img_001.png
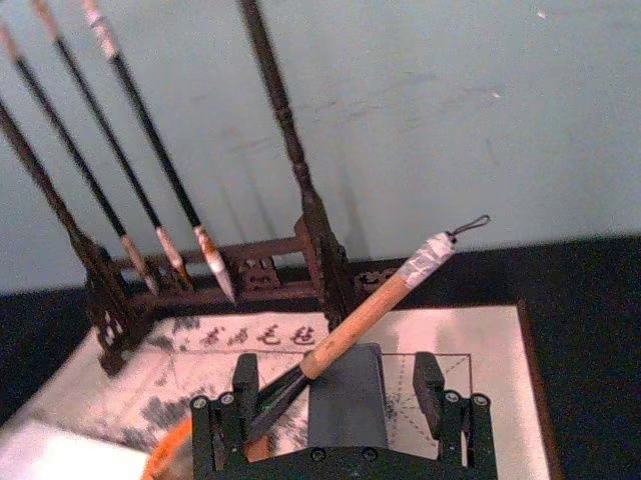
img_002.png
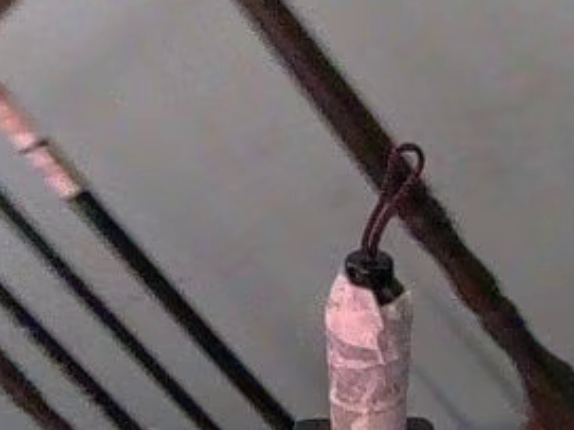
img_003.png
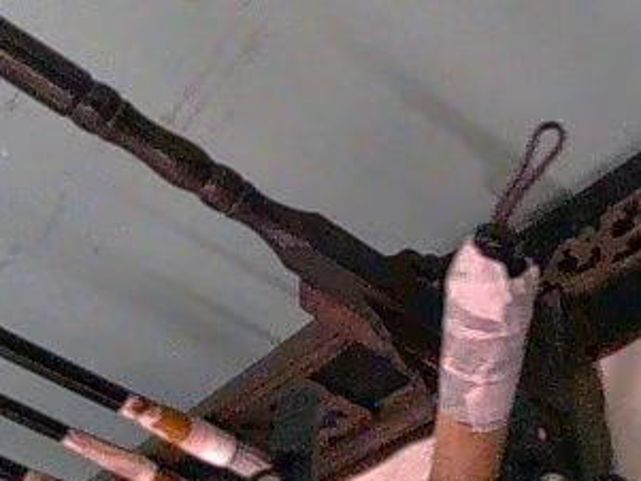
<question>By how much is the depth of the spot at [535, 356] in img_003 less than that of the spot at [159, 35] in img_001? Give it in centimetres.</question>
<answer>9.6</answer>
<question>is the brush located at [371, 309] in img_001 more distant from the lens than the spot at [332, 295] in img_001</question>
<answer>No</answer>
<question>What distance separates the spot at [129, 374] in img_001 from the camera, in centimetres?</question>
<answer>40.8</answer>
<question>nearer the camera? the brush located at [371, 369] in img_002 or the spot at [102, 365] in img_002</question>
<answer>brush located at [371, 369] in img_002</answer>
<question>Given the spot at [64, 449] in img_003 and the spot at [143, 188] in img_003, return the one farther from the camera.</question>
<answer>spot at [64, 449] in img_003</answer>
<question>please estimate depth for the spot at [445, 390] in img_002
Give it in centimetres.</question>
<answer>48.0</answer>
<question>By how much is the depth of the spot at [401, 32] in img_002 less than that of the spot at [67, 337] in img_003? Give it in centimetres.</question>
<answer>18.0</answer>
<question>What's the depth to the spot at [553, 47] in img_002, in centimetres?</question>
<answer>32.6</answer>
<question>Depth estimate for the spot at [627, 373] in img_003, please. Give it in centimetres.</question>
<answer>29.9</answer>
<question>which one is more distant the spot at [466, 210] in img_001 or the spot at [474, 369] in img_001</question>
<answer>spot at [466, 210] in img_001</answer>
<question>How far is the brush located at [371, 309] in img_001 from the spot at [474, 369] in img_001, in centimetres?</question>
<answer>12.5</answer>
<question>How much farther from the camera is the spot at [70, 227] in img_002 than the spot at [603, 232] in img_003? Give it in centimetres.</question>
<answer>19.2</answer>
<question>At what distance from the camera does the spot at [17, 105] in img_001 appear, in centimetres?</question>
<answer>48.2</answer>
